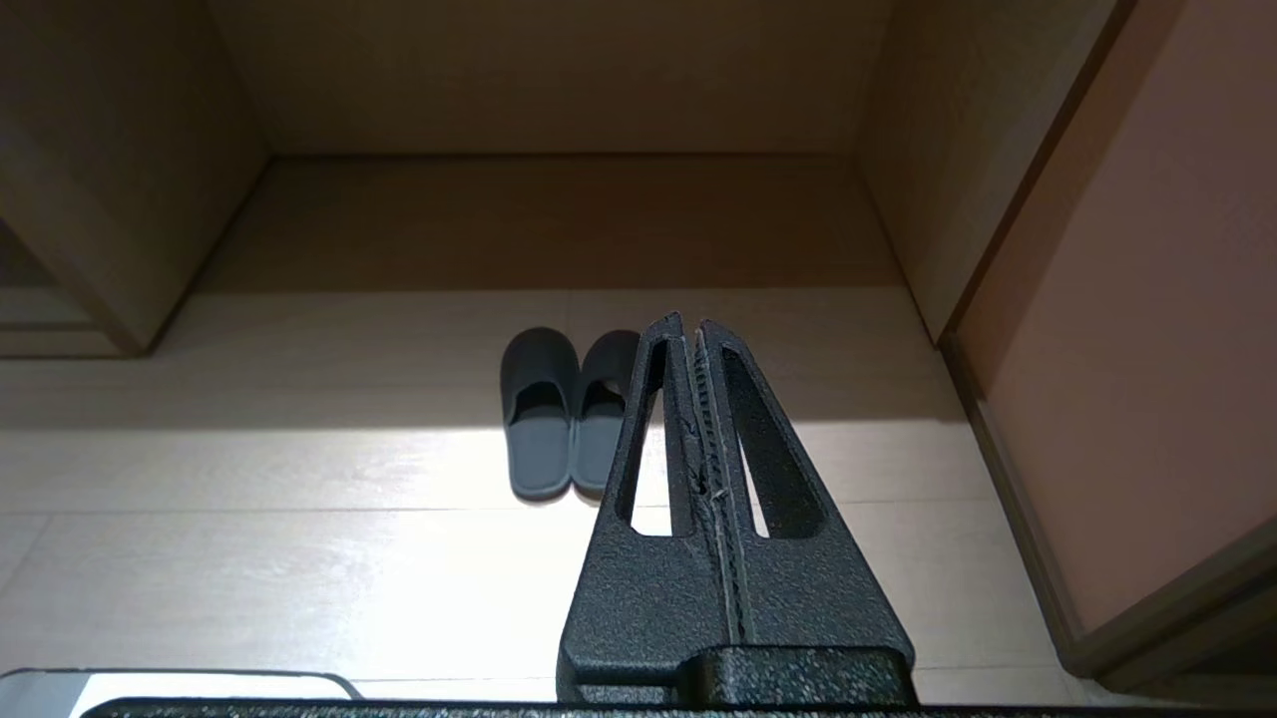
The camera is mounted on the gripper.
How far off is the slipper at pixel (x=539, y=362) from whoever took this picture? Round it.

87 centimeters.

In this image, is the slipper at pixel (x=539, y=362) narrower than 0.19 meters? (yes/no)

Yes.

